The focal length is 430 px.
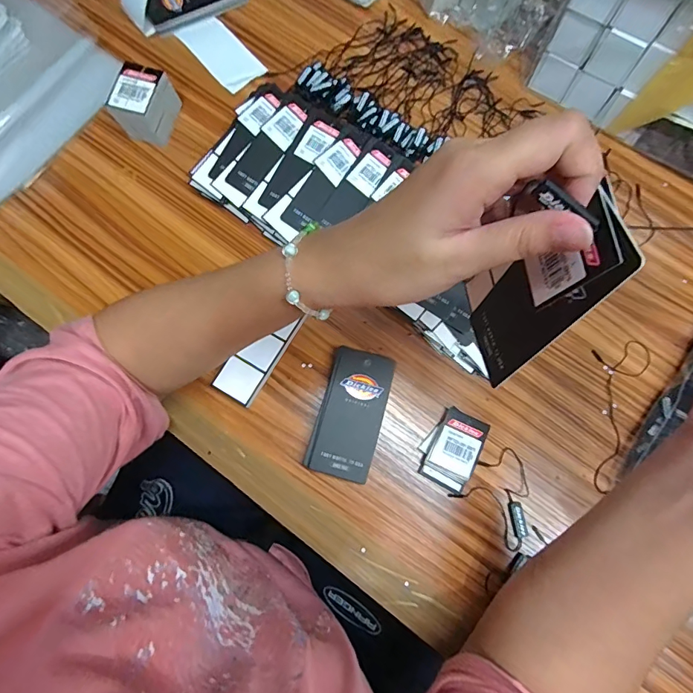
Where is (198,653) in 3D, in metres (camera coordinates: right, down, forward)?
(-0.086, 0.178, 0.249)

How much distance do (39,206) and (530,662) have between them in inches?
21.68

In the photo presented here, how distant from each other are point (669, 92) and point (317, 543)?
503mm

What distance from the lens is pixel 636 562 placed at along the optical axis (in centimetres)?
21.0

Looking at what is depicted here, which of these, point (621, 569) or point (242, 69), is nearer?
point (621, 569)

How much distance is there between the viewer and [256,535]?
1.501 ft

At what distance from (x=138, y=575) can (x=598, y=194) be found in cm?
30.3

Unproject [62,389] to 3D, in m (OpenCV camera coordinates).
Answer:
(-0.170, 0.025, 0.256)

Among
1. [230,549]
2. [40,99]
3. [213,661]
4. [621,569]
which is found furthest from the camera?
[40,99]

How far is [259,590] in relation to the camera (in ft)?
1.07

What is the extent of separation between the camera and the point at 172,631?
236 mm

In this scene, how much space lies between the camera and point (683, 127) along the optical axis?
0.40m

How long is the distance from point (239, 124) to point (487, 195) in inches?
12.95

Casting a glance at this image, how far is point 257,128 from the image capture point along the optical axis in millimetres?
413

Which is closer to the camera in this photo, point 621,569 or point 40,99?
point 621,569

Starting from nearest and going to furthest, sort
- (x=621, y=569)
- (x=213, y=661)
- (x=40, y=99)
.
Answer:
1. (x=621, y=569)
2. (x=213, y=661)
3. (x=40, y=99)

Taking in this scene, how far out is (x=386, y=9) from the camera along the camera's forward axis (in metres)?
0.48

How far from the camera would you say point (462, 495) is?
0.37 metres

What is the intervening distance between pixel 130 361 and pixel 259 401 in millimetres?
123

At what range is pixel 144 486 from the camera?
472 mm

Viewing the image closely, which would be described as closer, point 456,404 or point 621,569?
point 621,569

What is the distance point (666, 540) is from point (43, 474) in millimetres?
307

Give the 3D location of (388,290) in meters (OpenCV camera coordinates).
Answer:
(0.020, -0.026, 0.202)
